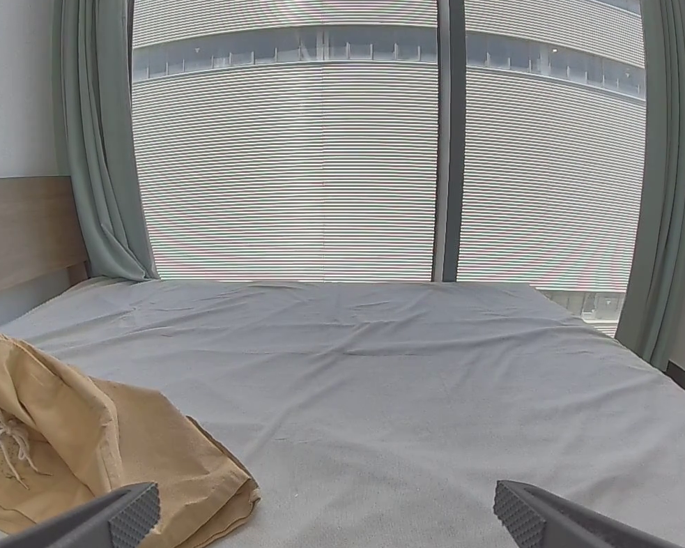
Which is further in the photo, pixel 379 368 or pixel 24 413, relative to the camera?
pixel 379 368

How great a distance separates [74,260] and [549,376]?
69.85 inches

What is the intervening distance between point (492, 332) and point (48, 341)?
47.46 inches

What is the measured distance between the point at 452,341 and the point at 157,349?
72.9 centimetres

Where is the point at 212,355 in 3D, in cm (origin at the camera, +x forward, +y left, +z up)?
(77.6, 29.6, -18.4)

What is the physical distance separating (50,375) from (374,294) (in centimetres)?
102.4

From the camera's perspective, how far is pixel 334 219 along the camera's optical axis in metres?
1.55

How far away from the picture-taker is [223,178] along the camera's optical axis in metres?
1.48

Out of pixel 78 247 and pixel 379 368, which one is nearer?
pixel 379 368

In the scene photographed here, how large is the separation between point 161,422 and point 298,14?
160.2 centimetres

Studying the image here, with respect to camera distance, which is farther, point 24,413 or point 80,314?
point 80,314

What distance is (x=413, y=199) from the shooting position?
155.6cm

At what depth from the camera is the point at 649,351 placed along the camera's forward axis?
4.342ft

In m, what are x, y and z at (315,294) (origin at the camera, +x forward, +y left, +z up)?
(1.276, 0.097, -0.072)

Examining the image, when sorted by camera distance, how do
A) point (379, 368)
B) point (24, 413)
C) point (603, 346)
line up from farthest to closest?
point (603, 346), point (379, 368), point (24, 413)

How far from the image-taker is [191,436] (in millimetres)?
426

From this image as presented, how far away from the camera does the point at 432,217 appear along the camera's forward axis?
1.58 metres

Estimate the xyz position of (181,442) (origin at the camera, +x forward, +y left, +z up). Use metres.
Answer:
(0.417, 0.212, -0.220)

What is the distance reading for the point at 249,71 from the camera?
1393mm

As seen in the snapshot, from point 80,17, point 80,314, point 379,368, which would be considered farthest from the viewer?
point 80,17

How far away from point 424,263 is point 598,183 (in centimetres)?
88.4

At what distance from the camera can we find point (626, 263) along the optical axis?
147.5 cm

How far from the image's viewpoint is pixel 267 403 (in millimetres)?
599
